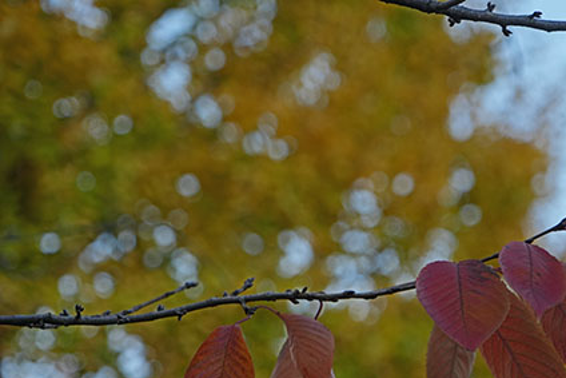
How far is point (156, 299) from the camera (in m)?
2.018
